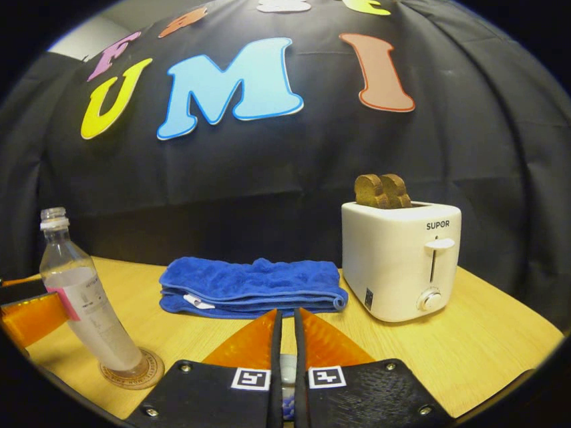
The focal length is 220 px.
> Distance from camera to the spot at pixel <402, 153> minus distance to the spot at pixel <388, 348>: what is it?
The spot at pixel <402, 153> is farther from the camera than the spot at pixel <388, 348> by 250 mm.
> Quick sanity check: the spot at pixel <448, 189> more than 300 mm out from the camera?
Yes.
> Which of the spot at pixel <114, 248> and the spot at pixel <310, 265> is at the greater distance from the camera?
Of the spot at pixel <114, 248> and the spot at pixel <310, 265>, the camera is farther from the spot at pixel <114, 248>.
